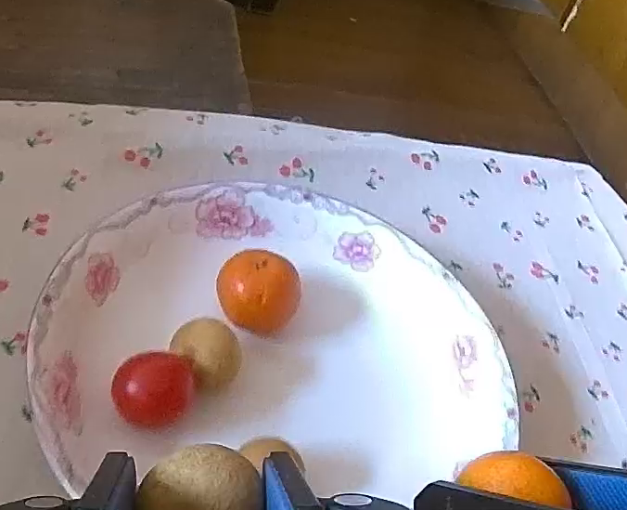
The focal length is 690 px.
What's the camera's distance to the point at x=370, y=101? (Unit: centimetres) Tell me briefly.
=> The camera sees the point at x=370, y=101 at a depth of 91 cm.
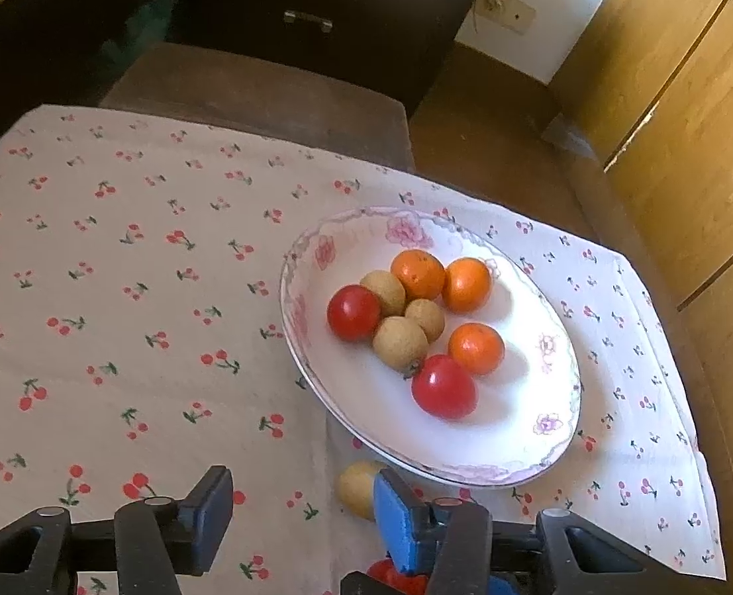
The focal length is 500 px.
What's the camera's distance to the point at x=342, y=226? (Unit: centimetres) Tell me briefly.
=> The camera sees the point at x=342, y=226 at a depth of 29 cm.
